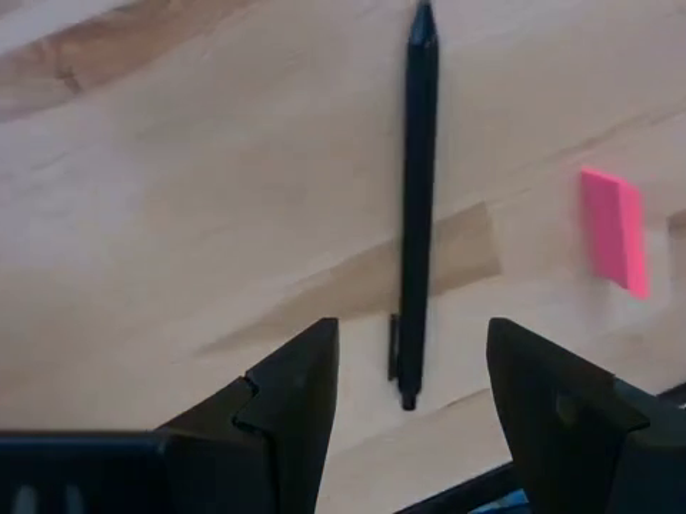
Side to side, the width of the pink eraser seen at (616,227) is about 2.4 centimeters.
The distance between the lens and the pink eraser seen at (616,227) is 16.6 centimeters.
